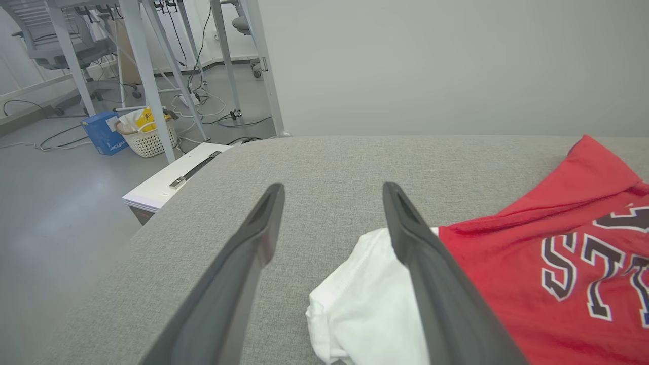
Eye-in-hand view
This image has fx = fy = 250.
### depth check: the point at (186, 66) vs the point at (565, 213), which is farther
the point at (186, 66)

### Compare the point at (531, 236) with the point at (256, 164): which one is closer to the camera?
the point at (531, 236)

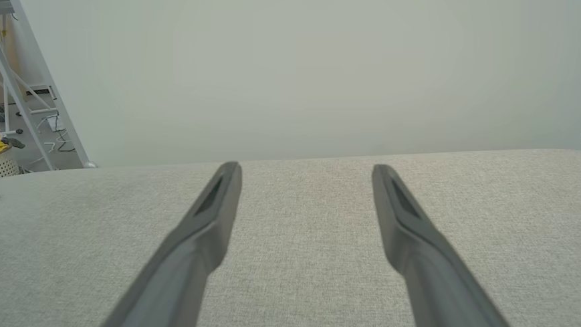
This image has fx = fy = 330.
### Compare the point at (329, 38) with the point at (306, 168): which one is closer to the camera?
the point at (306, 168)

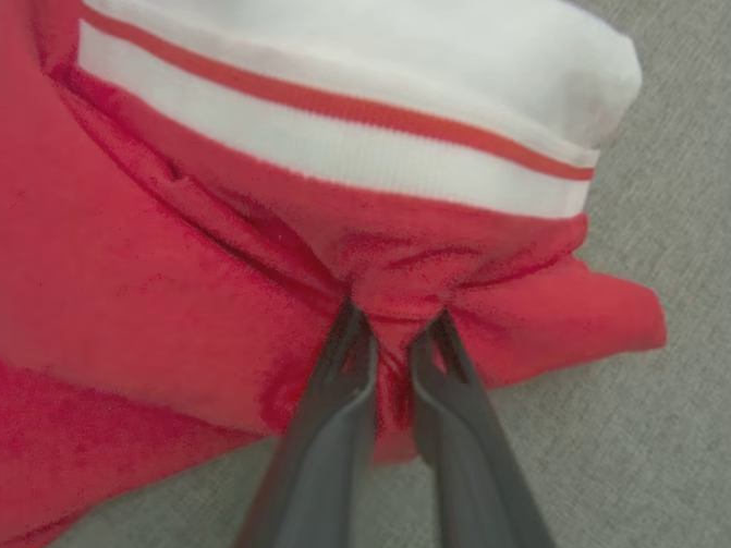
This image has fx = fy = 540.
### Compare the point at (703, 136) with the point at (290, 16): which one is closer to the camera?
the point at (290, 16)

